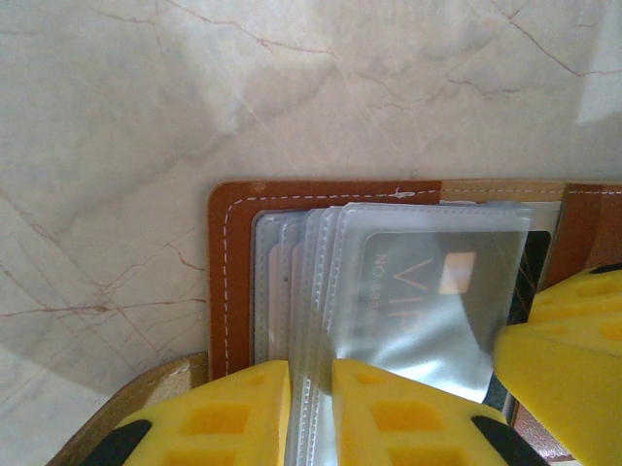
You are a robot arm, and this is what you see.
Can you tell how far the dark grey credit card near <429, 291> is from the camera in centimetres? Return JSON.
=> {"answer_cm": 9.3}
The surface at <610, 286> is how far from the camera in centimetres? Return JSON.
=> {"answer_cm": 10.7}
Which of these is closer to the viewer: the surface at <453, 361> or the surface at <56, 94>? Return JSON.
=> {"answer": "surface at <56, 94>"}
